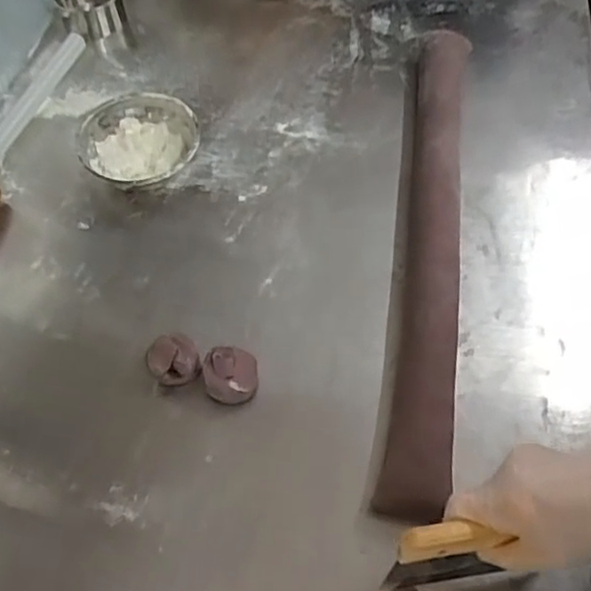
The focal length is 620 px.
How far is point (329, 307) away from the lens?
2.213ft

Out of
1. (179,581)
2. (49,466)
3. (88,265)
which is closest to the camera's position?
(179,581)

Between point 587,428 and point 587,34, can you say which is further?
point 587,34

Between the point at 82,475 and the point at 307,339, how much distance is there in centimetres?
26.2

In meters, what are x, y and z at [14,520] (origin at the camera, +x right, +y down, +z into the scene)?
(-0.257, 0.205, 0.544)

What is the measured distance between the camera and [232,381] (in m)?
0.584

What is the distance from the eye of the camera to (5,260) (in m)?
0.702

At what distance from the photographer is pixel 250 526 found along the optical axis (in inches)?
21.88

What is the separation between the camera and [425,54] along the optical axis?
32.69 inches

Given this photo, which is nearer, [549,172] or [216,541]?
[216,541]

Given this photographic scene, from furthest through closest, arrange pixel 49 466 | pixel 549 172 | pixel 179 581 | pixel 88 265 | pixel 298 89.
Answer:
pixel 298 89
pixel 549 172
pixel 88 265
pixel 49 466
pixel 179 581

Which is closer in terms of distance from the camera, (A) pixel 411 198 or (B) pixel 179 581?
(B) pixel 179 581

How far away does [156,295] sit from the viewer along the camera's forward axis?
0.670 meters

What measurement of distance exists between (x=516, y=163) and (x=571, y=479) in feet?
1.515

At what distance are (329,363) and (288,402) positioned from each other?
6.2 cm

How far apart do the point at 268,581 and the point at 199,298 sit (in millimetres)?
294

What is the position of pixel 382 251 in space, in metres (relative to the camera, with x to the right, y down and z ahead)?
(0.095, -0.047, 0.690)

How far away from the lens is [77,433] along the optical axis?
605 mm

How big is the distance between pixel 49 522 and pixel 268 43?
0.699 meters

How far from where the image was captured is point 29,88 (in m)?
0.864

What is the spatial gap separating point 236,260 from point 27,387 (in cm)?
26.3

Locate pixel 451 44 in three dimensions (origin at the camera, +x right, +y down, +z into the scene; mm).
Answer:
(204, -327, 840)

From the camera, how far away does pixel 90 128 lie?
742 millimetres
